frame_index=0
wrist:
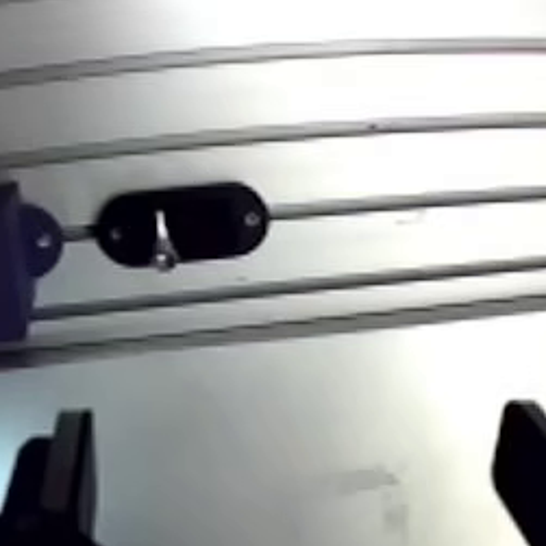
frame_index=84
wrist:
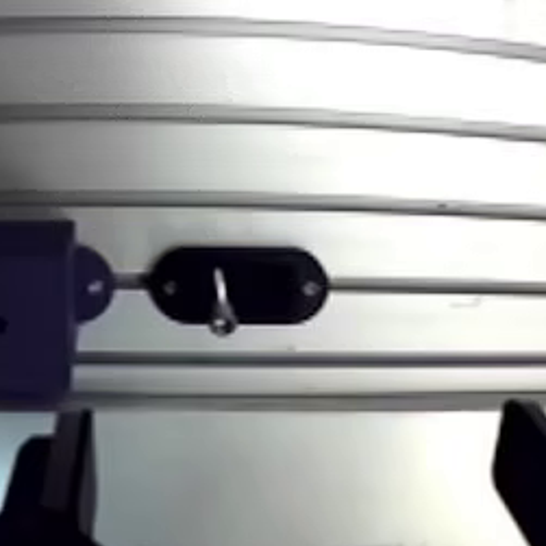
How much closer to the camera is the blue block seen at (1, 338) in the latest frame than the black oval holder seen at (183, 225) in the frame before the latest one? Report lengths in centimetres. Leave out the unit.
6.6
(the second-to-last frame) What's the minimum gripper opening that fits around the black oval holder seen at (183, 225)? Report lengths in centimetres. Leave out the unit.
4.5
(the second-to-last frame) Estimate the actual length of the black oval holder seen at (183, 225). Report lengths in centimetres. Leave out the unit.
10.6
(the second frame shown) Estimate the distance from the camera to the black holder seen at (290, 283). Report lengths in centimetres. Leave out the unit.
47.8
